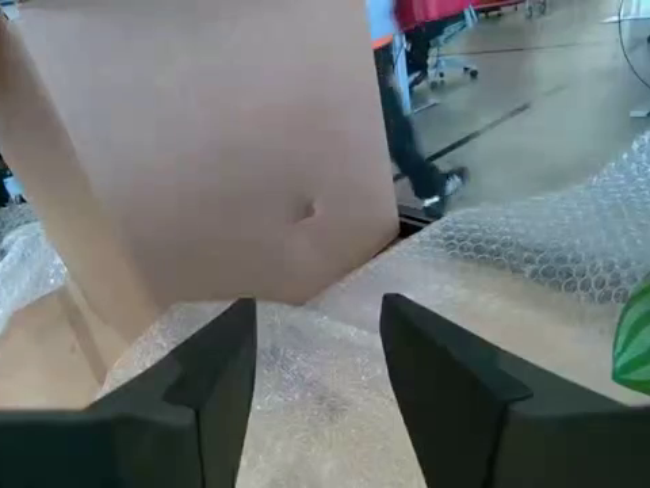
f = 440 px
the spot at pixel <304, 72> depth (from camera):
13 inches.
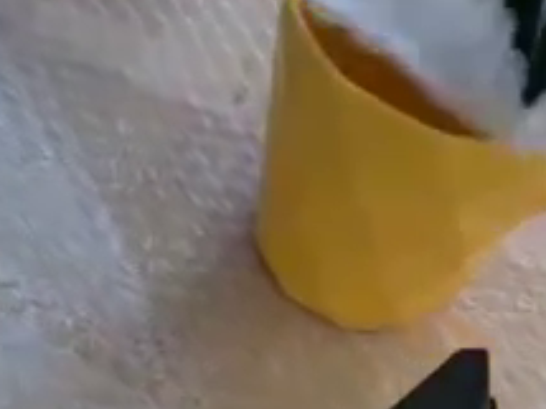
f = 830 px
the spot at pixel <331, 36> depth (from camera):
8 inches.
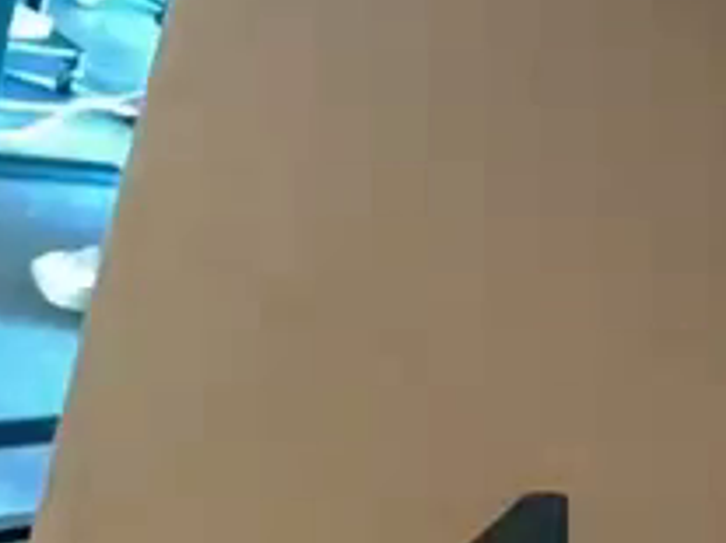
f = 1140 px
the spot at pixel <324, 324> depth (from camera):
9 inches.
